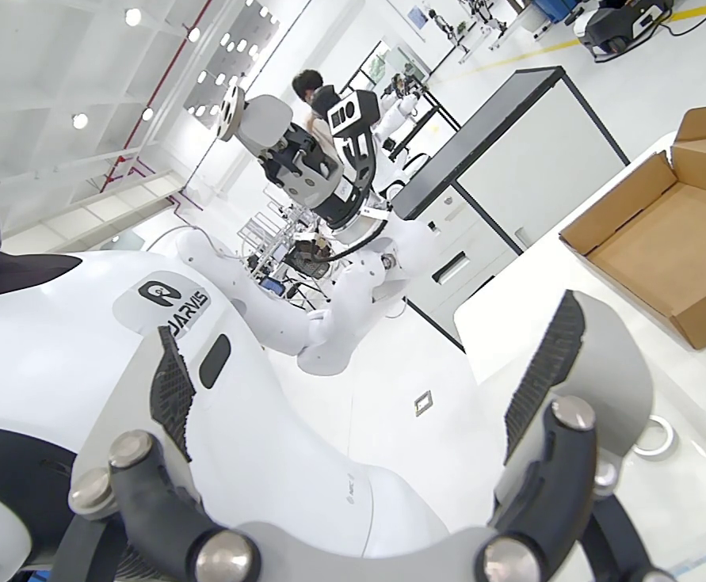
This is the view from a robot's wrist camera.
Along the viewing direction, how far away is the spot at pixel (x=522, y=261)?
Its depth is about 0.85m.

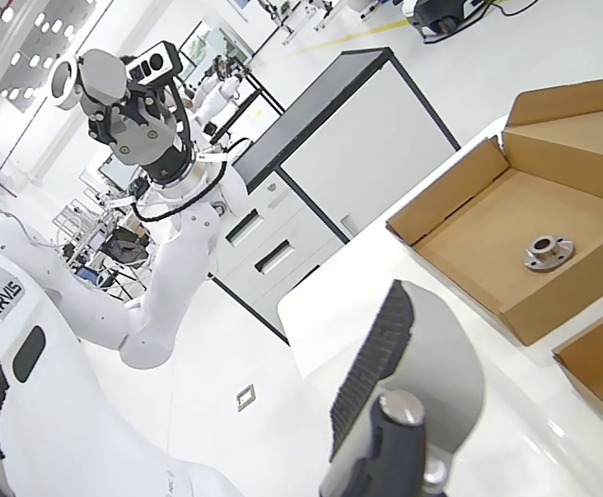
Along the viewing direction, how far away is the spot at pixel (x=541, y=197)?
Its depth is about 0.68m.

